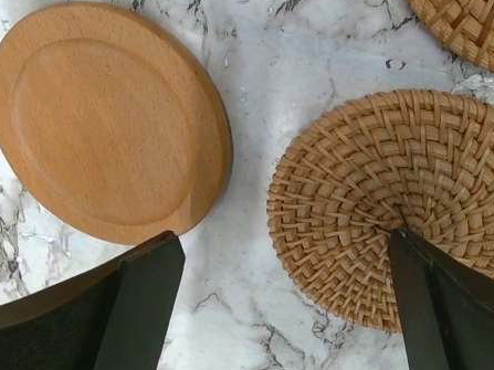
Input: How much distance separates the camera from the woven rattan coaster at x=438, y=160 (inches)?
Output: 5.4
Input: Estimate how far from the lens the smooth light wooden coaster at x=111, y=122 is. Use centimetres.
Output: 15.0
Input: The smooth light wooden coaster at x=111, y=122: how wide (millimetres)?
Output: 88
